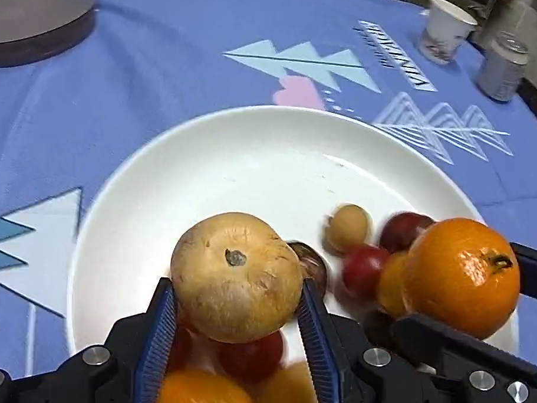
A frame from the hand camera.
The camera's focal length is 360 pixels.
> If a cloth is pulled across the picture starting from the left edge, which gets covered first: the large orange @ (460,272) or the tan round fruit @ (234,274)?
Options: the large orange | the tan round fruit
the tan round fruit
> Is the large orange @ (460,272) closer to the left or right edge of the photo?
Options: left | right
right
